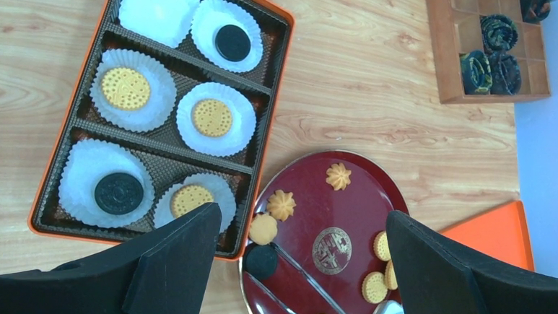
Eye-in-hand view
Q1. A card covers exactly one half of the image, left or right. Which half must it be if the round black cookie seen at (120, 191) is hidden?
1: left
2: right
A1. 1

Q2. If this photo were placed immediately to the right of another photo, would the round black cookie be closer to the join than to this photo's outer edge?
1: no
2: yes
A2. 2

